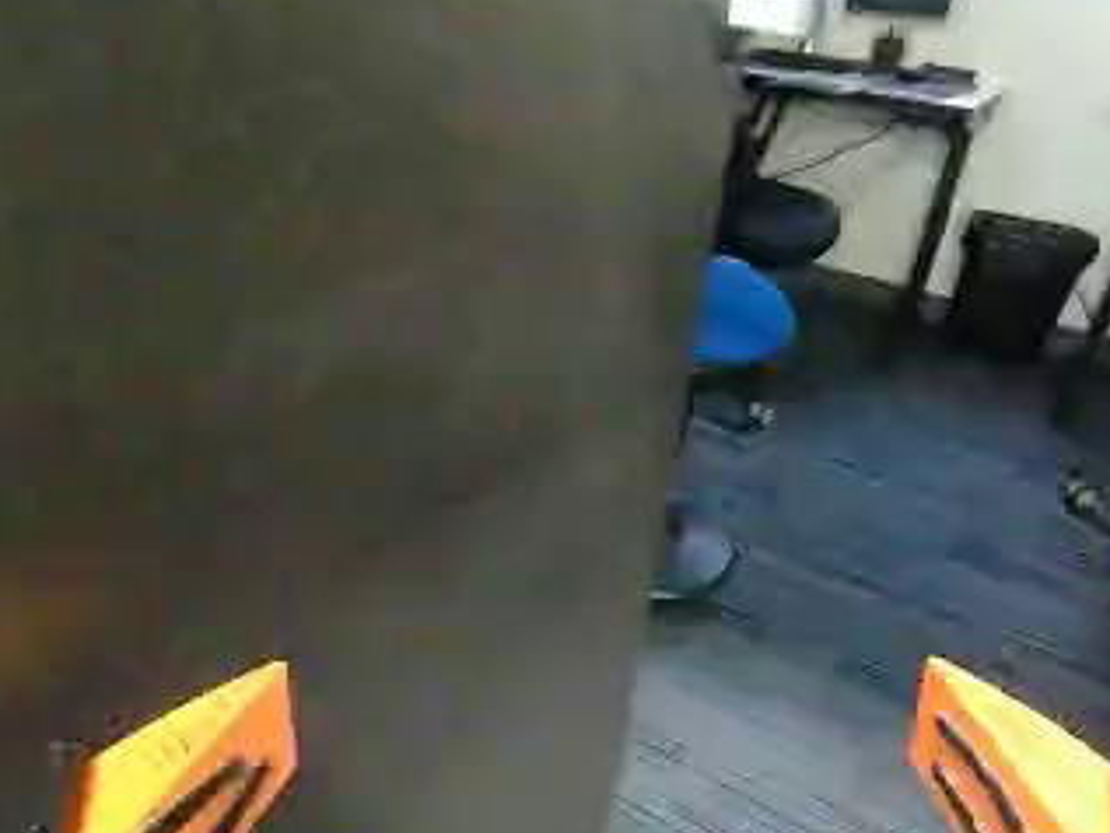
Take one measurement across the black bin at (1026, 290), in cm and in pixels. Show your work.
True size ≈ 31.8 cm
Edges: (959, 277), (1066, 299)
Size in pixels = sqrt((1066 - 959)^2 + (299 - 277)^2) = 109 px
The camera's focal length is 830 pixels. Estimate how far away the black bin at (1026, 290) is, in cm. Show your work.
Distance from the camera = focal length * true size / size in pixels = 830 * 31.8 / 109 = 242.1 cm
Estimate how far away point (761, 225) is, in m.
1.867
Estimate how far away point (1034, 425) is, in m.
2.294
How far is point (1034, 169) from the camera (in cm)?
259.9
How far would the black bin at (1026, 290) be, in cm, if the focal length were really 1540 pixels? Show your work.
Distance from the camera = focal length * true size / size in pixels = 1540 * 31.8 / 109 = 449.3 cm
